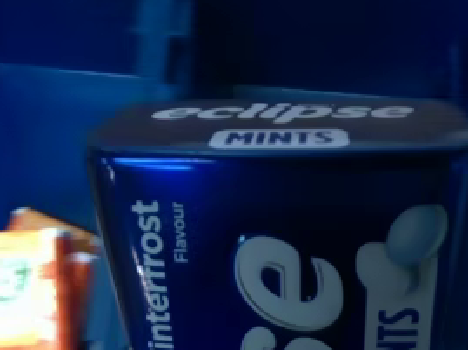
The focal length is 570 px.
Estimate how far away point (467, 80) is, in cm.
17.4
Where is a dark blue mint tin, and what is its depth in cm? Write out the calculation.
Position in the image: (286, 309)
Opposite edges: (127, 324), (447, 324)
Size in the image = 447 - 127 = 320 px
Physical size ~ 3.4 cm
Depth = focal length * physical size / size in the image = 570 * 3.4 / 320 = 6.1 cm
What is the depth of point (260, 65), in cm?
21.1
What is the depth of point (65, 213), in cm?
22.6
